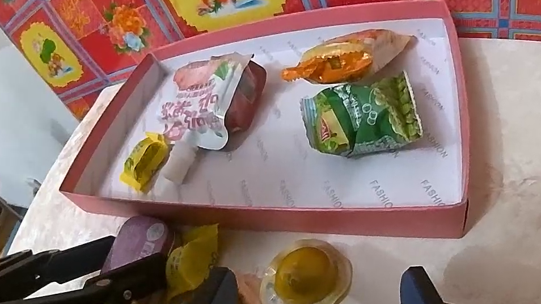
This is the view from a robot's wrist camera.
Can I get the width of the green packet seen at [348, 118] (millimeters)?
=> 37
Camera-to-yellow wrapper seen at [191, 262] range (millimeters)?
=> 165
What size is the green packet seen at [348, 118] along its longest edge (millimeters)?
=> 60
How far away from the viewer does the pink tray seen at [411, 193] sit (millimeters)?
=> 171
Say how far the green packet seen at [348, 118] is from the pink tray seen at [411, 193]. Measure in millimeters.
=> 50
